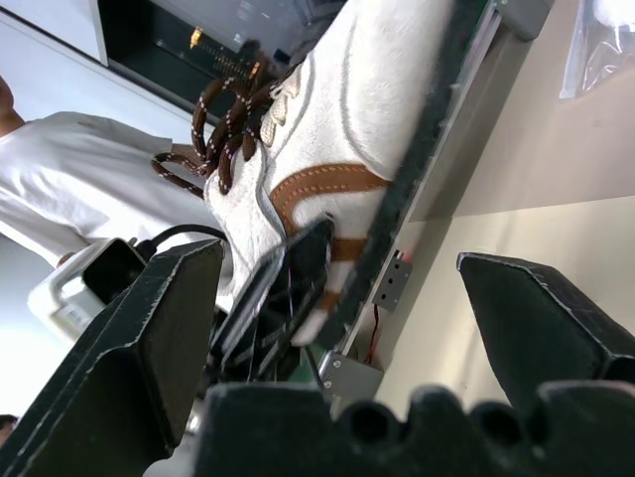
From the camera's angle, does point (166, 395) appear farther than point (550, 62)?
No

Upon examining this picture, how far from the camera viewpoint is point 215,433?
0.149 ft

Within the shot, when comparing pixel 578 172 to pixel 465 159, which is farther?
pixel 465 159

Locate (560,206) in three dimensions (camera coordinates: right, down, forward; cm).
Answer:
(17.9, -2.3, 28.4)

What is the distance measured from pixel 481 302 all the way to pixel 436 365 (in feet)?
0.84

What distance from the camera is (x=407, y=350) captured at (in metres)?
0.37

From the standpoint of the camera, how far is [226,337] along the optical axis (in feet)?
0.47

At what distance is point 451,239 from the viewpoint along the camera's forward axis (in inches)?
14.97

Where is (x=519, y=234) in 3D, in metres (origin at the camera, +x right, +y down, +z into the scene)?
(0.161, -0.003, 0.307)

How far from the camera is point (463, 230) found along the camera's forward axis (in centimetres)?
37.2

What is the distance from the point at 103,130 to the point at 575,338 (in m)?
1.21

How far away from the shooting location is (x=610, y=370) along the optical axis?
0.06 meters

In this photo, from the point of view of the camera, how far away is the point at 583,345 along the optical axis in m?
0.06

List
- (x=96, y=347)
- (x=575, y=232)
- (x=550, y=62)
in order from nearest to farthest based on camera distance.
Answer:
(x=96, y=347) < (x=575, y=232) < (x=550, y=62)

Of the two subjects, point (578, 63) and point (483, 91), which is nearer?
point (578, 63)

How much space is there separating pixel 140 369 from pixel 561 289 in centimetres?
7.2

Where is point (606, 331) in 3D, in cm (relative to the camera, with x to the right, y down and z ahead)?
(4.6, 1.5, 6.2)

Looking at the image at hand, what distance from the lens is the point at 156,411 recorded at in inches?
2.52

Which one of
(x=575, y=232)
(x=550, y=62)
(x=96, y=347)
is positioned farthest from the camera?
(x=550, y=62)

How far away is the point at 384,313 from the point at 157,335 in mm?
389

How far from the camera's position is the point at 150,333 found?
0.06 metres

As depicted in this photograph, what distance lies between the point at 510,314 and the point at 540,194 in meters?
0.27
